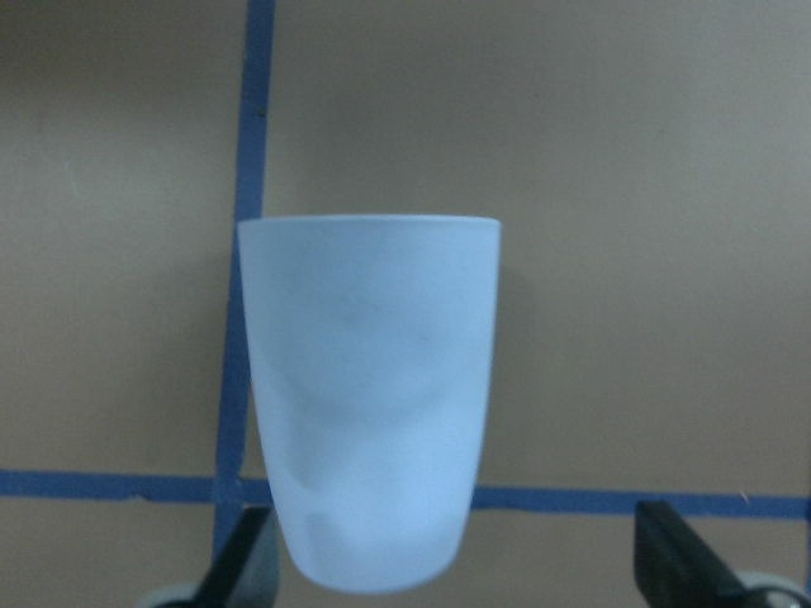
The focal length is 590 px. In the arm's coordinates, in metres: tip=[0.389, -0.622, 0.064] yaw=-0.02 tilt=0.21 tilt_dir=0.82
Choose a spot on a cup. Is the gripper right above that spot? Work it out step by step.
Cup: pixel (370, 309)
Where the gripper would land: (449, 513)
Offset right in the picture ≈ -0.022 m
Offset up in the picture ≈ 0.056 m
Picture right, in the arm's axes = (cos(yaw), sin(yaw)) = (cos(-0.02), sin(-0.02)) = (1.000, -0.020)
Picture up, in the arm's axes = (-sin(yaw), cos(yaw)) = (0.020, 1.000)
Move = offset right * picture right + offset up * picture up = -0.022 * (1.000, -0.020) + 0.056 * (0.020, 1.000) = (-0.021, 0.056) m
New position = tip + move = (0.389, -0.622) + (-0.021, 0.056) = (0.368, -0.566) m
Length of the move = sqrt((-0.021)^2 + 0.056^2) = 0.060 m
Lined up (within 0.02 m)? 0.060 >= 0.02, so no
